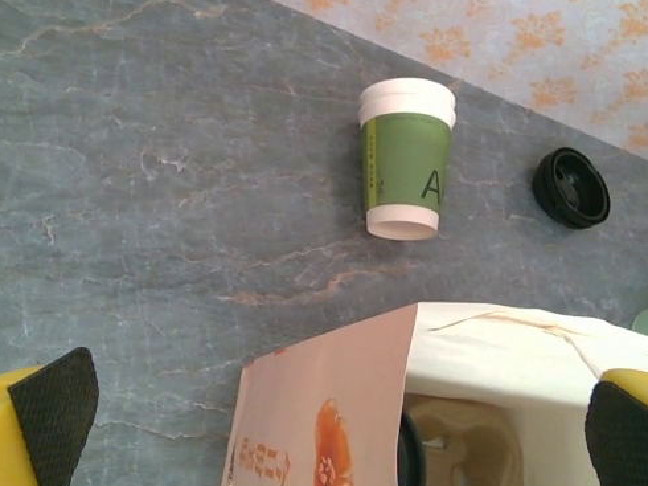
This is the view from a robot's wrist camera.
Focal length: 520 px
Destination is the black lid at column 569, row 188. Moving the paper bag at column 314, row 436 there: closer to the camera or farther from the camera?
Farther
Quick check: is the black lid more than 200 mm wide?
No
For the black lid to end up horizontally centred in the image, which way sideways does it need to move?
Left
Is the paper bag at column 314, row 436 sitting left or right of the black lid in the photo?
Left
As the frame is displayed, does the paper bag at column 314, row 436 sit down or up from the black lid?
Down
